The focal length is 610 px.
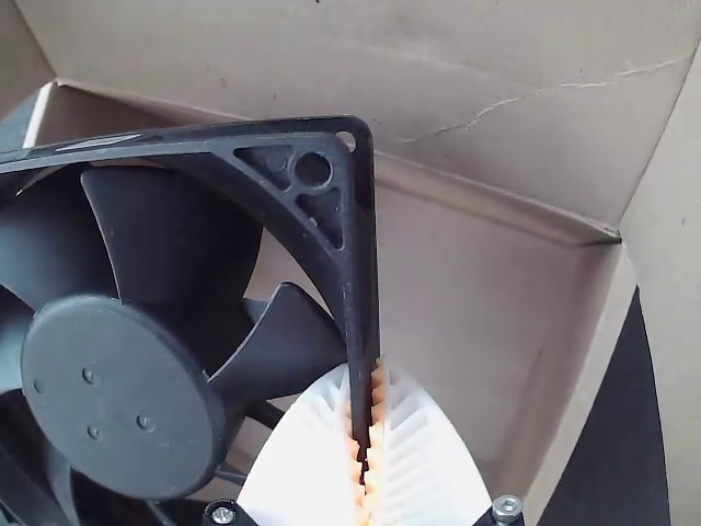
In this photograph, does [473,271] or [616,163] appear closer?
[616,163]

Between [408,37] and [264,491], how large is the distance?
0.084 m

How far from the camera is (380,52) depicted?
10.1cm

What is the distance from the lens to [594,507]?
203 mm

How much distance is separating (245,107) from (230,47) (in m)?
0.020

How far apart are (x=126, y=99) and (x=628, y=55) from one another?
14.0 centimetres

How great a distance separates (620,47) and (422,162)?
57 millimetres

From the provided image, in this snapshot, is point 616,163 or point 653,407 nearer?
point 616,163

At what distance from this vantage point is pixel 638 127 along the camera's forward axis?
0.091 m

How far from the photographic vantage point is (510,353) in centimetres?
20.8

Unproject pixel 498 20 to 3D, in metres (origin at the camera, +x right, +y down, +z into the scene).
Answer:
(0.022, -0.040, 0.084)

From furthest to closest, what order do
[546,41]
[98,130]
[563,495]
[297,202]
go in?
[563,495] > [98,130] > [297,202] > [546,41]

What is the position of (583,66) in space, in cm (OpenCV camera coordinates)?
(3.6, -3.3, 8.4)

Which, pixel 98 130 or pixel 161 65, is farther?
pixel 98 130

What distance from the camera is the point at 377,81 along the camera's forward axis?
10.9 centimetres

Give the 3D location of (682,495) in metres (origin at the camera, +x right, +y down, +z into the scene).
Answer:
(0.130, 0.088, 0.193)

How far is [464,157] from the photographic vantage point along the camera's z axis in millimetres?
118

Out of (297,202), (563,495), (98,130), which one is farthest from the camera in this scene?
(563,495)

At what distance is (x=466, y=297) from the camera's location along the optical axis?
8.32 inches

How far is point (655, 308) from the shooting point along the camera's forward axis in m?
0.194

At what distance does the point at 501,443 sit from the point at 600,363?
9.8cm

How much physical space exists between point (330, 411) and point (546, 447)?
0.163 ft

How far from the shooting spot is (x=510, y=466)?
0.579 ft
